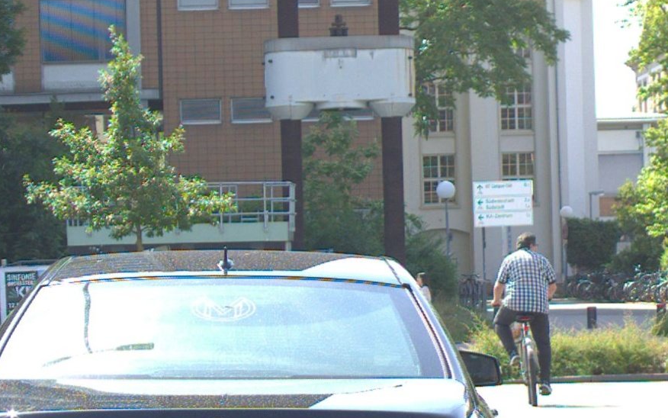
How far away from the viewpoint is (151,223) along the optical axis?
45.3m

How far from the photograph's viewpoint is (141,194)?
46.3m

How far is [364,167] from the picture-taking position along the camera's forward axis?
71171mm

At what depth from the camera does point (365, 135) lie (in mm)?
70906

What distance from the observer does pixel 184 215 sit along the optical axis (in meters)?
45.5
